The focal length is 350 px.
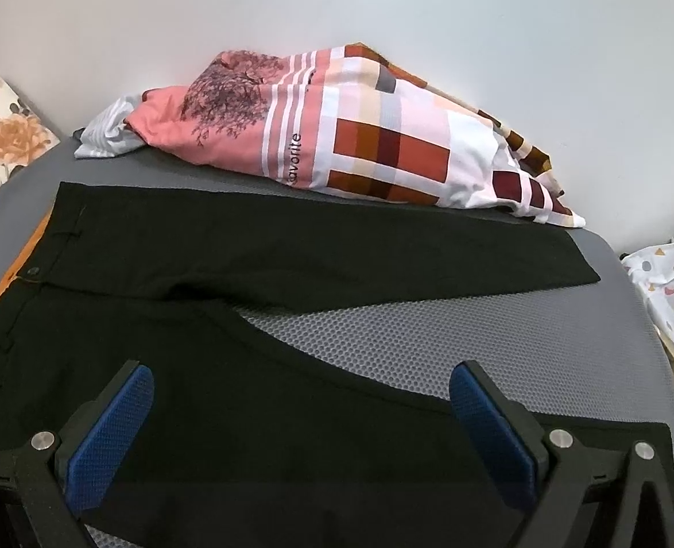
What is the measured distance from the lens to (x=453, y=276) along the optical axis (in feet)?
1.39

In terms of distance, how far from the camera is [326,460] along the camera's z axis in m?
0.24

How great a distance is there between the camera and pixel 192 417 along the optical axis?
0.804 feet

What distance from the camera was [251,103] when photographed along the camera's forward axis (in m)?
0.47

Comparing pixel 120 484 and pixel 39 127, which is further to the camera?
pixel 39 127

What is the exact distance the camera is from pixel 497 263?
45.7 cm

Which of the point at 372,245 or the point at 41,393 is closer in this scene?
the point at 41,393

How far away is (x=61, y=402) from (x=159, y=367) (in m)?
0.10

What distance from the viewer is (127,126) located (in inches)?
19.65

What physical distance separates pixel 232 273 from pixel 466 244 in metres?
0.31

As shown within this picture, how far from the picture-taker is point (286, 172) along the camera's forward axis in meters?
0.48

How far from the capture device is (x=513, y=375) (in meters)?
0.33

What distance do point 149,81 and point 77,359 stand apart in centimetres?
57.9

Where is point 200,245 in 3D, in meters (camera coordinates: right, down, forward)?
(-0.154, -0.032, 0.379)

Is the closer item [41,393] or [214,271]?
[41,393]

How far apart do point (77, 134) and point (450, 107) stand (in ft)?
2.42

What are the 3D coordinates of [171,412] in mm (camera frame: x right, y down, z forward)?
(-128, 112, 243)
